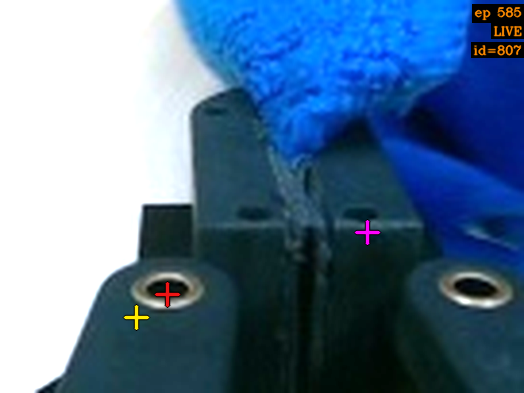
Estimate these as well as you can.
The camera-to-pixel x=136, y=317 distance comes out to 7.3 cm.
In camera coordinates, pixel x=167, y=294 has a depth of 7.9 cm.
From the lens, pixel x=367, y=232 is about 8.3 cm away.
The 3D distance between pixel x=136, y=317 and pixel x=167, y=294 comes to 0.6 cm.
